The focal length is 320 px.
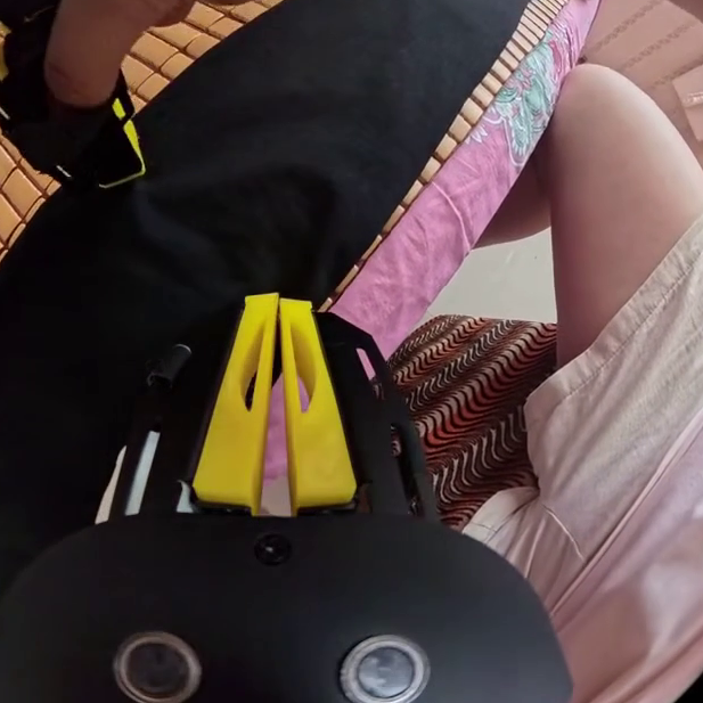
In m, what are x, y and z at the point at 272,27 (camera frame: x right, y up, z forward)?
(-0.045, 0.234, 0.151)

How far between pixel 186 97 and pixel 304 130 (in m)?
0.09

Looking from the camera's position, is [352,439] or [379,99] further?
[379,99]

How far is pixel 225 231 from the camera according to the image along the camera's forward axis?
6.66 inches

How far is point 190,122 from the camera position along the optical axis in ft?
0.49

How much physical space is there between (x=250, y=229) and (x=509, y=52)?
318 mm

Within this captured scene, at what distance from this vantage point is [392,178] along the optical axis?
0.20 m

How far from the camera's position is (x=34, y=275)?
0.13 m

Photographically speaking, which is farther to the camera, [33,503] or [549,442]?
[549,442]

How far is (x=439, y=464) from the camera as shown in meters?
0.39

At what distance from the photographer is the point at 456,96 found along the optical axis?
200mm

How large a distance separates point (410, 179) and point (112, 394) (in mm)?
242

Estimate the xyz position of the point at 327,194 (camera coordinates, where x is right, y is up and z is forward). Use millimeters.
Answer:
(-12, 95, 180)

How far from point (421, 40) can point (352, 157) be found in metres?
0.14

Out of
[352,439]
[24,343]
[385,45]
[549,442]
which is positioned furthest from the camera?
[549,442]

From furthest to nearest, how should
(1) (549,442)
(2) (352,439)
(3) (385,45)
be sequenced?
(1) (549,442) > (3) (385,45) > (2) (352,439)

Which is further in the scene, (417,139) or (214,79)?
(417,139)

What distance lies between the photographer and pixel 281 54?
0.16 meters

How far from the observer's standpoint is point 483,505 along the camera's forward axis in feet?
0.91

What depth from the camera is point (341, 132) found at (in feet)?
0.58

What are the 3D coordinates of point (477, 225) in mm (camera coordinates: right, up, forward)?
(112, 102, 254)

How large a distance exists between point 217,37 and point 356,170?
162 mm

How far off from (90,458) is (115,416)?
0.04 m
